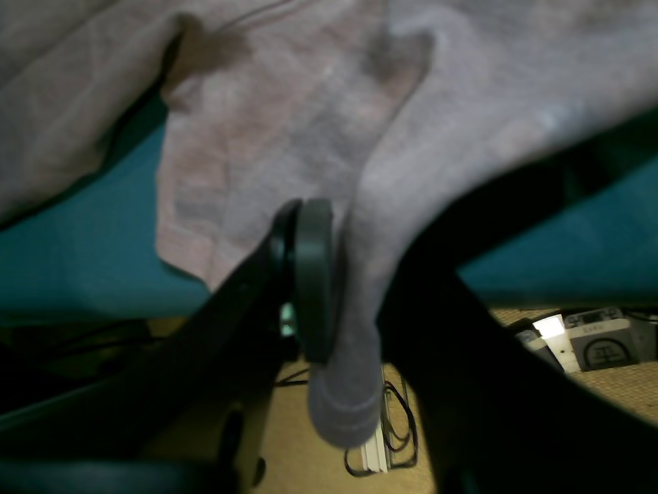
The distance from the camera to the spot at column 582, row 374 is 25.6 inches.
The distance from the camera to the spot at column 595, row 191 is 3.5 inches.
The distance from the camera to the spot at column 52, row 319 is 7.6 inches.
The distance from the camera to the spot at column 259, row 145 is 4.7 inches.
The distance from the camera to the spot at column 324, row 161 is 4.4 inches.
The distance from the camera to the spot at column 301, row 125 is 4.5 inches.
